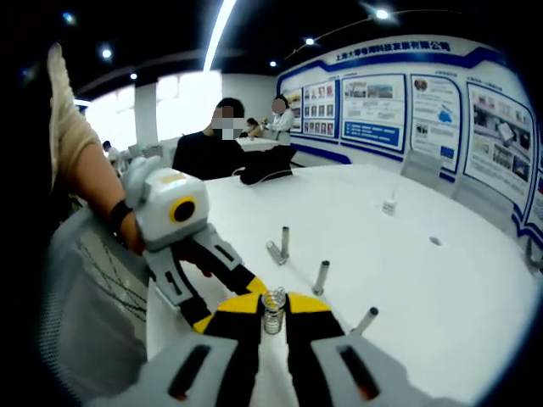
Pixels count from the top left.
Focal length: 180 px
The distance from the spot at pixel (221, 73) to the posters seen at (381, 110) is 3.926 m.
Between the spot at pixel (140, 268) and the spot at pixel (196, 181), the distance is 0.235 m.
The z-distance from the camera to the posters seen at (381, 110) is 1.794 m.
